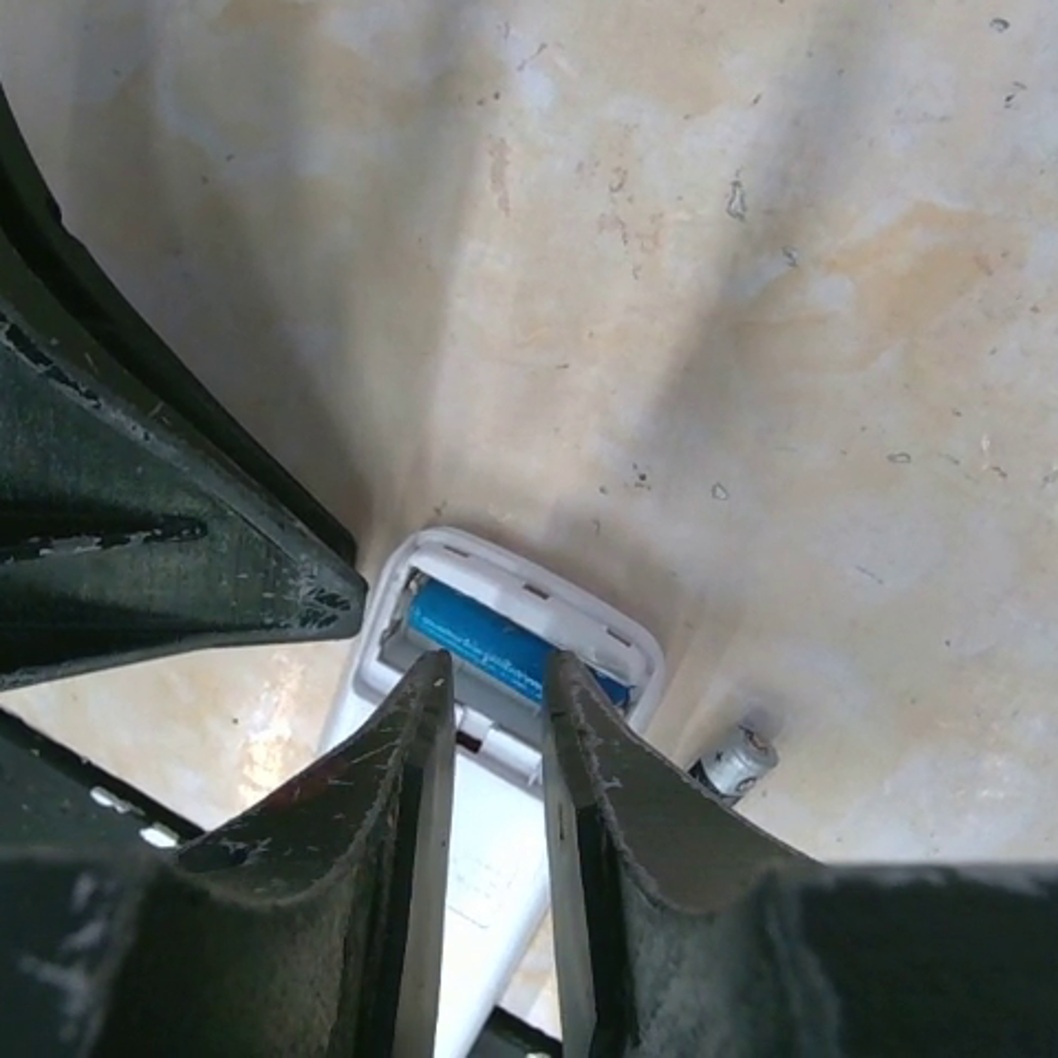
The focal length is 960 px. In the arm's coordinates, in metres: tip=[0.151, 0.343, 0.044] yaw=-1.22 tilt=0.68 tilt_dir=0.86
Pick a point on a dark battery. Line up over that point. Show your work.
Dark battery: at (732, 761)
Going straight down, the gripper lands at: (537, 629)
Gap right in the image ≈ 0.033 m
Gap up in the image ≈ -0.023 m
Image right, in the arm's axes = (cos(yaw), sin(yaw)) = (cos(-1.22), sin(-1.22)) = (0.344, -0.939)
Image up, in the arm's axes = (-sin(yaw), cos(yaw)) = (0.939, 0.344)
Move = gap right × image right + gap up × image up = 0.033 × (0.344, -0.939) + (-0.023) × (0.939, 0.344) = (-0.010, -0.039) m
Goal = tip + move = (0.151, 0.343) + (-0.010, -0.039) = (0.141, 0.304) m
Distance to move = √((-0.010)² + (-0.039)²) = 0.040 m
Lined up to begin with (within 0.02 m)? 0.040 ≥ 0.02, so no
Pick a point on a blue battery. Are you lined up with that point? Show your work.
Blue battery: at (483, 640)
Going straight down, the gripper lands at: (537, 629)
Gap right in the image ≈ -0.010 m
Gap up in the image ≈ -0.003 m
Image right, in the arm's axes = (cos(yaw), sin(yaw)) = (cos(-1.22), sin(-1.22)) = (0.344, -0.939)
Image up, in the arm's axes = (-sin(yaw), cos(yaw)) = (0.939, 0.344)
Move = gap right × image right + gap up × image up = -0.010 × (0.344, -0.939) + (-0.003) × (0.939, 0.344) = (-0.006, 0.008) m
Goal = tip + move = (0.151, 0.343) + (-0.006, 0.008) = (0.145, 0.351) m
Distance to move = √((-0.006)² + 0.008²) = 0.010 m
Lined up (within 0.02 m)? 0.010 < 0.02, so yes
